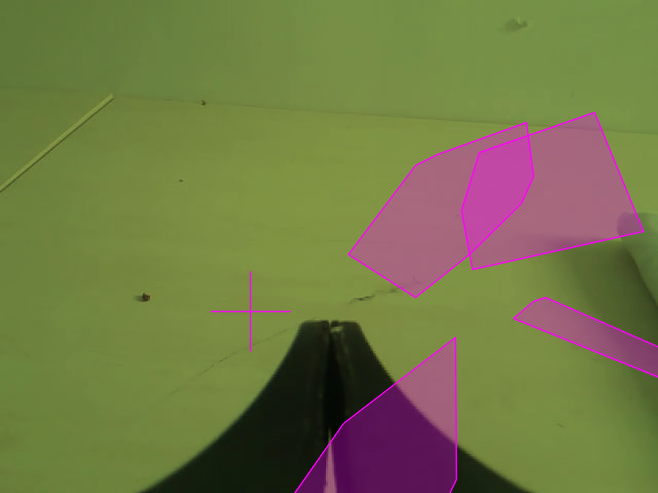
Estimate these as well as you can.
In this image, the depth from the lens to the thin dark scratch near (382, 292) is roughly 394 millimetres.
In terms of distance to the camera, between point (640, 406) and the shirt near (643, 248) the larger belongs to the shirt near (643, 248).
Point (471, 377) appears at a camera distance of 330 millimetres.
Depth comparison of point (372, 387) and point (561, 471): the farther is point (561, 471).
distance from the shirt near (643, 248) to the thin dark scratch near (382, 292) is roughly 225 millimetres
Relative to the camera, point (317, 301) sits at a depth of 383 millimetres.
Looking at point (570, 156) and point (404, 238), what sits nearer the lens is point (404, 238).
